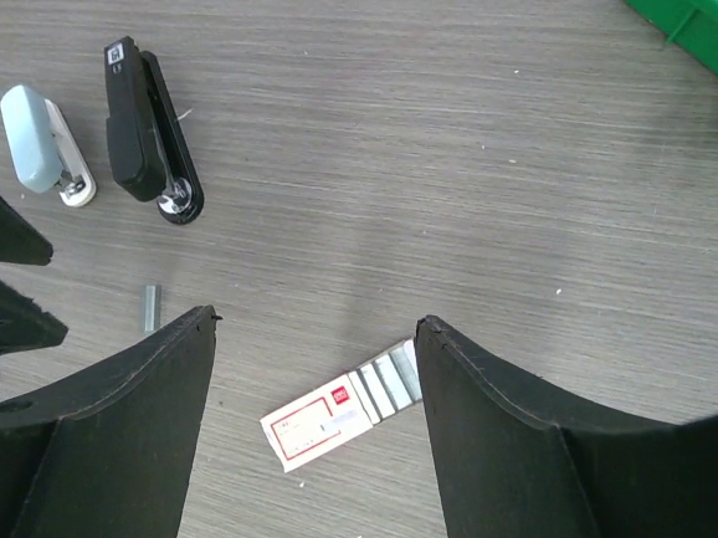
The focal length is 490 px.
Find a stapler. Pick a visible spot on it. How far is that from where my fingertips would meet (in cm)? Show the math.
Where the fingertips would meet: at (313, 324), depth ≈ 14.9 cm
Stapler: at (148, 148), depth ≈ 32.4 cm
Forward = object depth − fingertip depth = 32.4 − 14.9 = 17.5 cm
Right of the fingertips ≈ -11.3 cm
Down from the fingertips ≈ -9.6 cm
Total distance = √(forward² + right² + down²) = √(17.5² + (-11.3)² + (-9.6)²) = 22.9 cm
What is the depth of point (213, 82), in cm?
38.8
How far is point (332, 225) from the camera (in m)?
0.348
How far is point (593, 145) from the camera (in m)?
0.313
